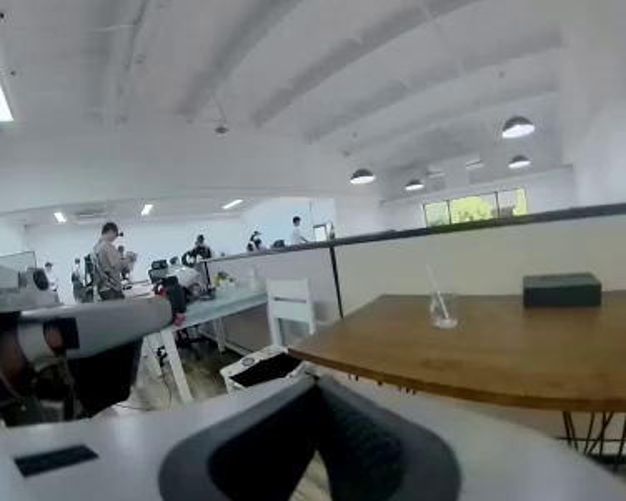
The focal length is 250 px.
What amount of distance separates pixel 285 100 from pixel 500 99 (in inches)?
162.51

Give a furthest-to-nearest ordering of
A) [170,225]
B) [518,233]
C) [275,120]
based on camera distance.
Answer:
[170,225], [275,120], [518,233]

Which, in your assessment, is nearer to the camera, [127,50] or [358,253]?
[358,253]

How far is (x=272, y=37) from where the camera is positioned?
269.6cm

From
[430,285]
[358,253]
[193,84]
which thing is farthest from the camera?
[193,84]

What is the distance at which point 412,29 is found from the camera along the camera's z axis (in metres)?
2.515

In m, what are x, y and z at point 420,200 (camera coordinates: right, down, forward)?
(2.724, -1.278, 6.005)

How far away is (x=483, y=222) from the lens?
823 mm

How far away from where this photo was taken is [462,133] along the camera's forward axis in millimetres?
4967

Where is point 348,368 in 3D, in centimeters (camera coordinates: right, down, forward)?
(8.5, 28.7, 57.0)

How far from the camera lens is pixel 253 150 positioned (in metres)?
4.833

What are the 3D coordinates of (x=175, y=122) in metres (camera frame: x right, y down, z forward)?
(-2.443, -2.268, 3.884)

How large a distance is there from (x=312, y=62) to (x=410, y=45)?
148.2 centimetres

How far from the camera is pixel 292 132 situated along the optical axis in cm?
518.8

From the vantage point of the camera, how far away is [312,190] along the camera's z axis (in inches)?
221.60

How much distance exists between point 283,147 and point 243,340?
14.107 feet

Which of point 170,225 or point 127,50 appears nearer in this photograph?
point 127,50

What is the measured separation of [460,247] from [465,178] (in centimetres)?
568.3

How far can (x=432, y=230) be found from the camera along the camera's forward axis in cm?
97.0

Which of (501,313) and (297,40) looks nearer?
(501,313)

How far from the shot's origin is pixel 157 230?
16.556 feet

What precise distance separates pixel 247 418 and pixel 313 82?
4480 millimetres

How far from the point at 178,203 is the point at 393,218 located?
16.851ft
